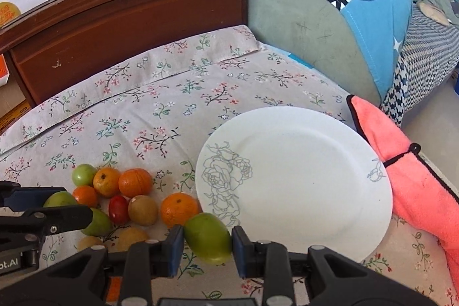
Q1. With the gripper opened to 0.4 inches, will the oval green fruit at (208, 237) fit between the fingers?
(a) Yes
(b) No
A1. (b)

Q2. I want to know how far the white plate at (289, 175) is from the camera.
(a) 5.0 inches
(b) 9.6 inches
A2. (b)

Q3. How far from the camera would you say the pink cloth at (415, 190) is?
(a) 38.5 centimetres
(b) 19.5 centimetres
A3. (b)

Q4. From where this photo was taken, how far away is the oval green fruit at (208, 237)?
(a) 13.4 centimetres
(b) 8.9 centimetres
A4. (a)

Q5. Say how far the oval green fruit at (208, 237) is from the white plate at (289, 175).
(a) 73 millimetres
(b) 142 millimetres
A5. (b)

